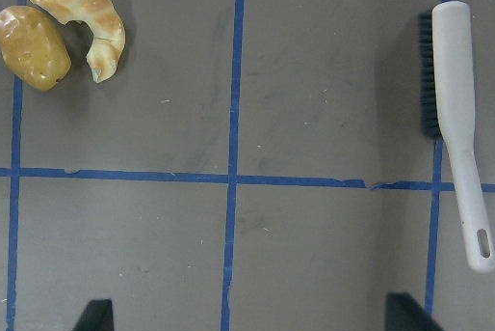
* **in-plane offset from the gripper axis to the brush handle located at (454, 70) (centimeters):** right by 23 / up by 10
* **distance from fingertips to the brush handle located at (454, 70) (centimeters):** 40
